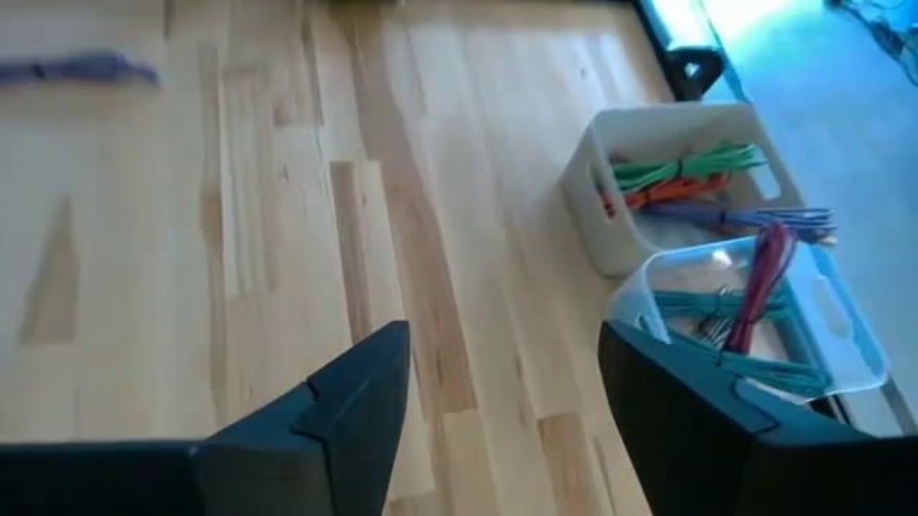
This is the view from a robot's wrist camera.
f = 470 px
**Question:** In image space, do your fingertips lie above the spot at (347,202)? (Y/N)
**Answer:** N

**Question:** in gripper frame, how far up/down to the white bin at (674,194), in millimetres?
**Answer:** down: 45

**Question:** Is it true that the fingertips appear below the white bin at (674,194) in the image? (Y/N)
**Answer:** Y

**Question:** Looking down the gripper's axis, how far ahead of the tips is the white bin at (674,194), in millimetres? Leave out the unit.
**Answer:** 349

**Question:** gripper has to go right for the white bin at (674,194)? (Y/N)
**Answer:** Y

